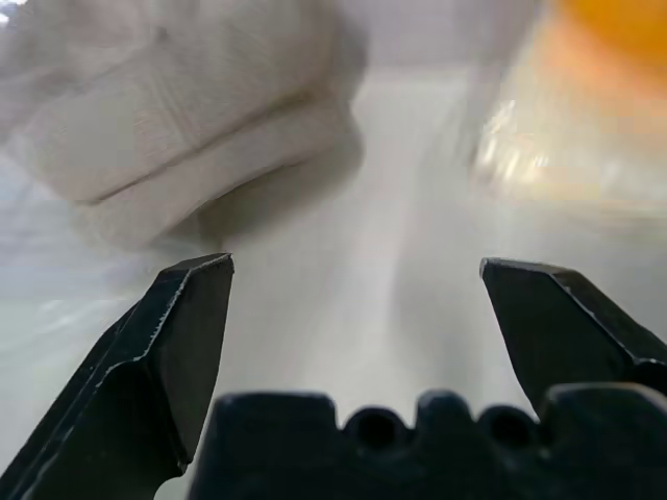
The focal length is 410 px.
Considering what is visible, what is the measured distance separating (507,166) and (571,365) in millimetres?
145

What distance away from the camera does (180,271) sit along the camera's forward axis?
0.08m

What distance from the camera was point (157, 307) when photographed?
0.07 meters

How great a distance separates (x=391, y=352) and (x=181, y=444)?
0.12 metres

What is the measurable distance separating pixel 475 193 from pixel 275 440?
0.594 feet

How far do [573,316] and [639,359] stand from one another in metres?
0.01

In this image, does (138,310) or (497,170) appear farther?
(497,170)

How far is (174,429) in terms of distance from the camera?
6.3 cm

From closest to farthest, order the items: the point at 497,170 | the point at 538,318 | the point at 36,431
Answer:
the point at 36,431
the point at 538,318
the point at 497,170

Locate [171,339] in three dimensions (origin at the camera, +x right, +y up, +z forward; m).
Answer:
(-0.024, -0.014, 0.063)

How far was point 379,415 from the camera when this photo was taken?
0.06 meters

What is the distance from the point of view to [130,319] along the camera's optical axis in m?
0.06

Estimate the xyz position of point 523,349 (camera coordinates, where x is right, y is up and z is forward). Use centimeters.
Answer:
(4.0, -2.0, 8.3)

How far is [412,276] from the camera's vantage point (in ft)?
0.63

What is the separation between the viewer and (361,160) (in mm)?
226

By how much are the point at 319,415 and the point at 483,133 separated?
19.7 centimetres

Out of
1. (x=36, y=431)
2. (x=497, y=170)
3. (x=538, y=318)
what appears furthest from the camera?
(x=497, y=170)

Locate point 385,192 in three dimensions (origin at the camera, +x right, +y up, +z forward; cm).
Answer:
(3.0, 3.0, 21.6)

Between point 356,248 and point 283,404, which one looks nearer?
point 283,404

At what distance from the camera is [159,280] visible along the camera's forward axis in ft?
0.24

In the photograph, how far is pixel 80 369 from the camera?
0.06m

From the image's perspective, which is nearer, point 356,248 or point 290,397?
point 290,397

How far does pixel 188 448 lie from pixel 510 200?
0.18 meters
